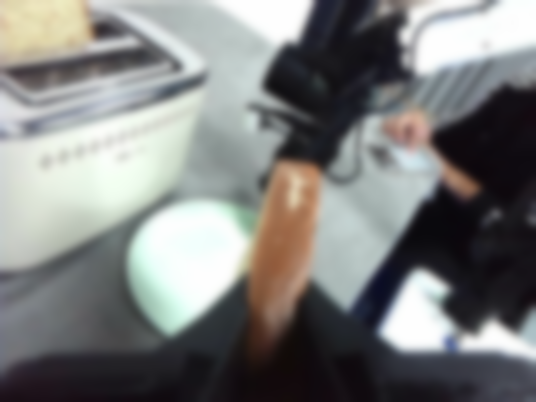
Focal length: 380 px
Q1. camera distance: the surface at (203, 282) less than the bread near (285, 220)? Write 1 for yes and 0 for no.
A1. 0

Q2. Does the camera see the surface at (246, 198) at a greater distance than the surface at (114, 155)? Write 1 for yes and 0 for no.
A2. 1

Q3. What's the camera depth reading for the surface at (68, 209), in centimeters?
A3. Depth: 33.7 cm.

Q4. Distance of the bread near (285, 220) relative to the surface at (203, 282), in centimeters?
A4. About 33.4 cm apart.

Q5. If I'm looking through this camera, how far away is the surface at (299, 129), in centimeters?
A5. Approximately 43.7 cm.

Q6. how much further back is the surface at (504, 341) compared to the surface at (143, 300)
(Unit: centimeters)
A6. The surface at (504, 341) is farther by 14.7 cm.

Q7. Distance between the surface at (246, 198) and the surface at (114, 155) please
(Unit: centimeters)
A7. It's about 24.6 cm.

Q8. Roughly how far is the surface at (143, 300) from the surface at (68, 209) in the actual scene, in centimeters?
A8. About 11.0 cm, straight-line.

